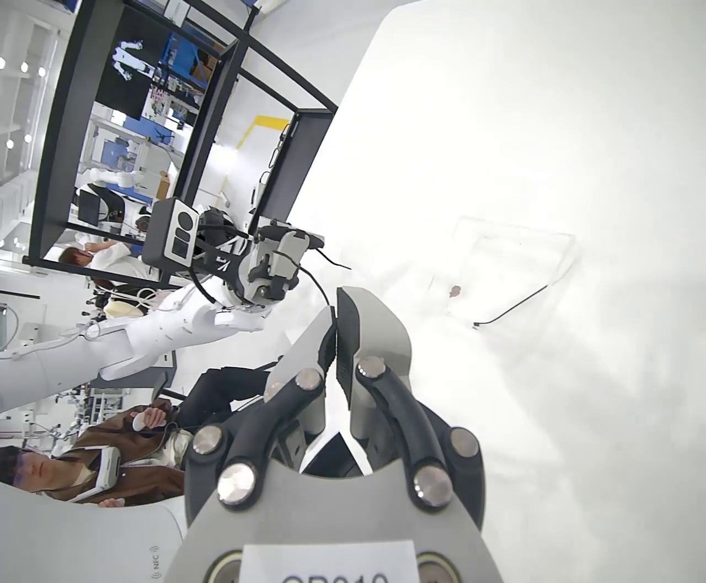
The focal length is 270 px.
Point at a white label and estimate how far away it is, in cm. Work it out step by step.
Location: (368, 561)
Edges: (242, 561), (416, 561)
Apparent span = 416 - 242 = 174 px
Real span ~ 3.7 cm
Depth = focal length * real span / apparent span = 270 * 3.7 / 174 = 5.7 cm
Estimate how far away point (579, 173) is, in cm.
21.2
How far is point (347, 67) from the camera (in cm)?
167.3
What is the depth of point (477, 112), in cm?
29.7
